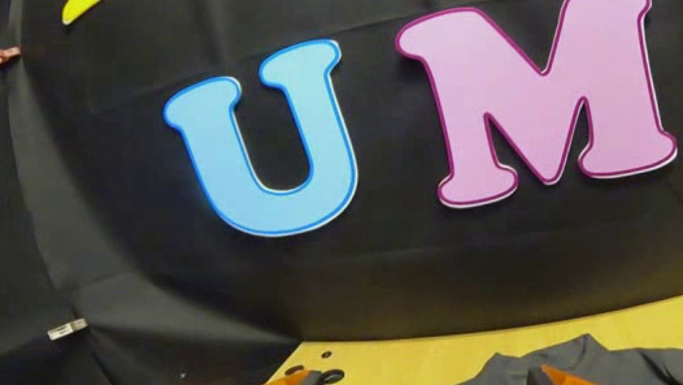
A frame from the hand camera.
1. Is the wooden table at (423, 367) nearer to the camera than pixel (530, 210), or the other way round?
Comparing how far pixel (530, 210) and the wooden table at (423, 367) are from the camera, the nearer is pixel (530, 210).
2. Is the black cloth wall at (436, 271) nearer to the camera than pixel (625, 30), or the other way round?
Comparing how far pixel (625, 30) and the black cloth wall at (436, 271) are from the camera, the nearer is pixel (625, 30).
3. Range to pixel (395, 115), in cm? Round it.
Relative to the camera, pixel (395, 115) sits at a depth of 57 cm.
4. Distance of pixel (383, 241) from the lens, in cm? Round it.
From the viewpoint of this photo, pixel (383, 241) is 65 cm away.
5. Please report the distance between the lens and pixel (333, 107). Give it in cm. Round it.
Pixel (333, 107) is at a depth of 60 cm.
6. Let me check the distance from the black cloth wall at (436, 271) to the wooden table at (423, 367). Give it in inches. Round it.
Measured in 3D, the distance from the black cloth wall at (436, 271) to the wooden table at (423, 367) is 8 in.
